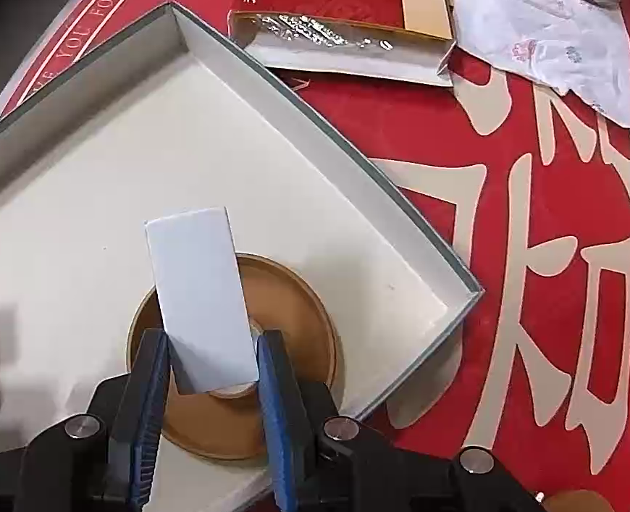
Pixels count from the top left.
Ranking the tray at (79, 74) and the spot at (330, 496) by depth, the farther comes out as the tray at (79, 74).
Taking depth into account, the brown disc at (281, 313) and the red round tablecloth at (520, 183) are 14.2 cm apart.
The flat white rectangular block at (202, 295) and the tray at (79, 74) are 14.8 cm apart.
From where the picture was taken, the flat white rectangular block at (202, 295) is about 11.7 cm away.
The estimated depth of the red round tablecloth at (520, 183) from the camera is 21.7 cm.
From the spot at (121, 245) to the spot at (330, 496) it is 15.8 cm.
